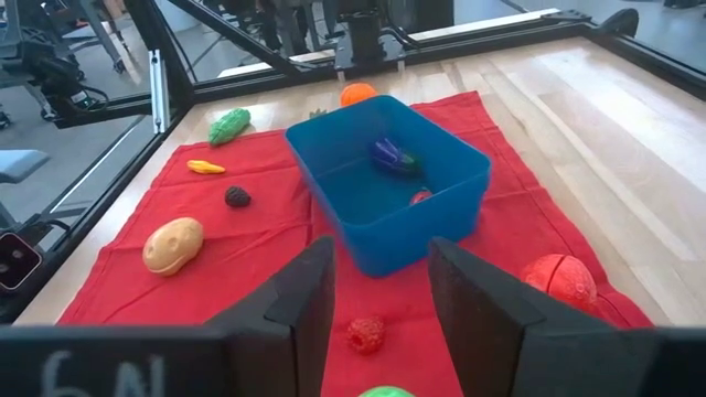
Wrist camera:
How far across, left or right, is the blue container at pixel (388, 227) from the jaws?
Approximately 1.5 centimetres right.
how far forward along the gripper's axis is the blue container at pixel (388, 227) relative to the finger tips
The blue container at pixel (388, 227): 13.3 centimetres.
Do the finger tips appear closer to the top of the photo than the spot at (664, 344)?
Yes.
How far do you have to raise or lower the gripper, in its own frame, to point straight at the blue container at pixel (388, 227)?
Go 5.3 centimetres down.
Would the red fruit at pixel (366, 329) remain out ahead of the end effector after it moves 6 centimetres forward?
yes
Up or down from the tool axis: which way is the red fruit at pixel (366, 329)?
Go down.
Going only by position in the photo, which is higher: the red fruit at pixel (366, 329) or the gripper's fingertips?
In the photo, the gripper's fingertips appear higher than the red fruit at pixel (366, 329).
